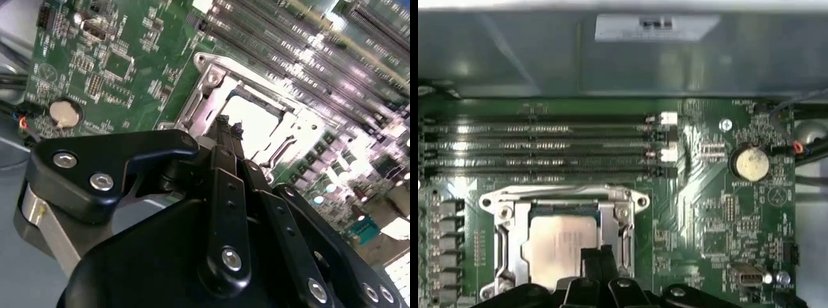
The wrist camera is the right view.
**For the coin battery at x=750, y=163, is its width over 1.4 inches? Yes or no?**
no

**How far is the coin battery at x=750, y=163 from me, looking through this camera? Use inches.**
7 inches

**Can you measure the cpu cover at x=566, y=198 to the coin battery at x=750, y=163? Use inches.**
4 inches

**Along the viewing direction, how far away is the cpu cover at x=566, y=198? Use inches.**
7 inches

